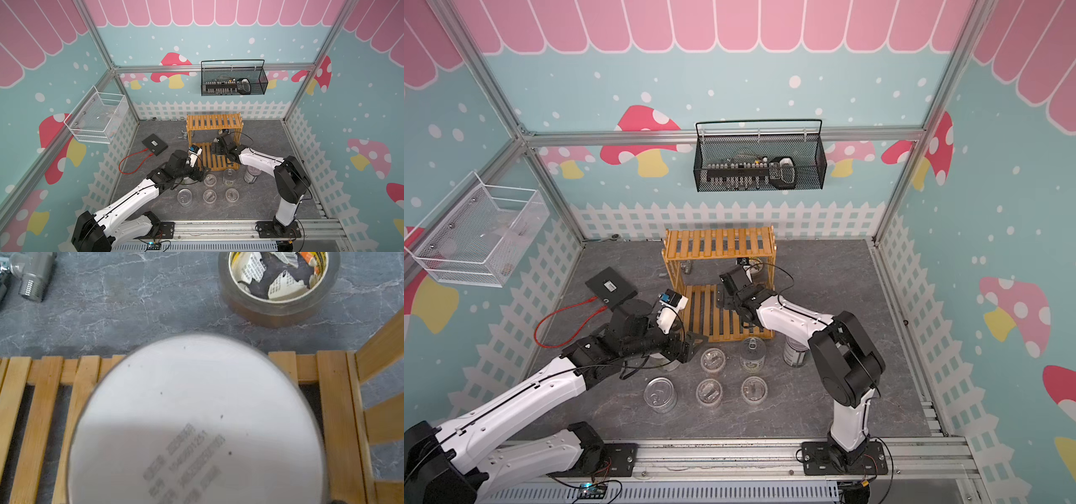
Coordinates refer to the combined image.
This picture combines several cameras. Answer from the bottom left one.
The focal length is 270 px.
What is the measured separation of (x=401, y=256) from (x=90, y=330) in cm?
29.0

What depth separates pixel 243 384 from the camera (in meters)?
0.096

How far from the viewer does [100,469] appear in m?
0.090

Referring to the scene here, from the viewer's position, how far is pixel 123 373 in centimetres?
10.1

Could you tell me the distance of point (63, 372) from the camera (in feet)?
0.735

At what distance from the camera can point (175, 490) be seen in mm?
87

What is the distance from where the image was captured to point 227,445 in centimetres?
9.0

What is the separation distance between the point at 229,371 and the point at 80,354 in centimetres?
19.4

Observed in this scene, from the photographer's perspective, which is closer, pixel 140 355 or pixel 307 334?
pixel 140 355

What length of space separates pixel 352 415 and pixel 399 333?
0.200 feet

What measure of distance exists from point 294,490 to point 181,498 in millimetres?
36

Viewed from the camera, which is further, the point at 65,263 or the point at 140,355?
the point at 65,263

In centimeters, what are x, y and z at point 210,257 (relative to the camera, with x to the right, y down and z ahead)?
(0.7, -11.2, 26.4)

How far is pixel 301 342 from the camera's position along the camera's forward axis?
228mm

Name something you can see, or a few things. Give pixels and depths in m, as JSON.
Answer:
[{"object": "valve", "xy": [4, 278], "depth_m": 0.268}, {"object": "tape roll", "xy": [277, 265], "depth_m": 0.238}]

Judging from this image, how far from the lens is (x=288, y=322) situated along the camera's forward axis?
230mm

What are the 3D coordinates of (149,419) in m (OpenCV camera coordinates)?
(-0.019, 0.014, 0.094)
